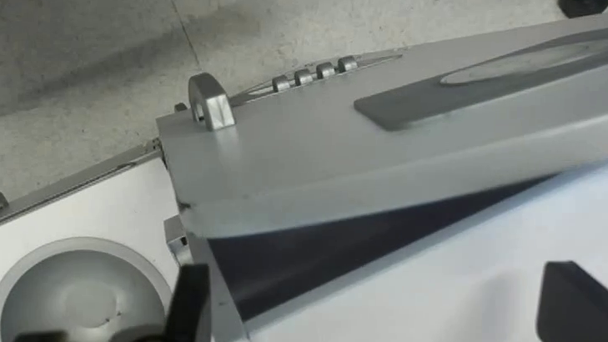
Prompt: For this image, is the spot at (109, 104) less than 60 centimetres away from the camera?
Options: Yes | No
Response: No

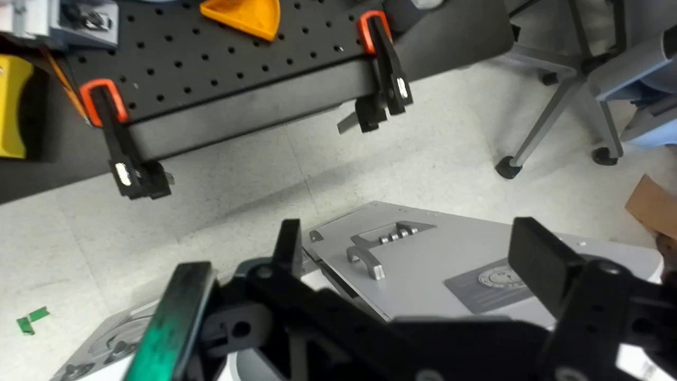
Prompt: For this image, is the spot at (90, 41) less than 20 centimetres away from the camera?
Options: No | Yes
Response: No

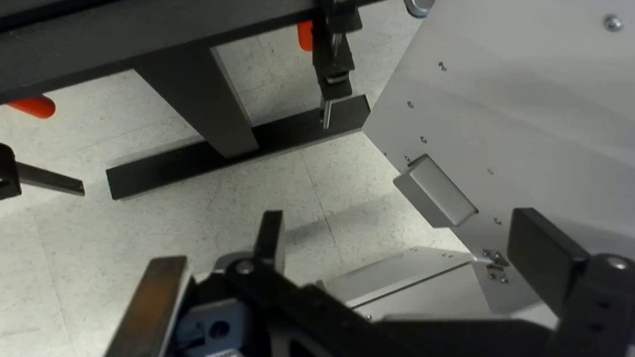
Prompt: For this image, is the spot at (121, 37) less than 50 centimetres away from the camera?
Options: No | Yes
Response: Yes

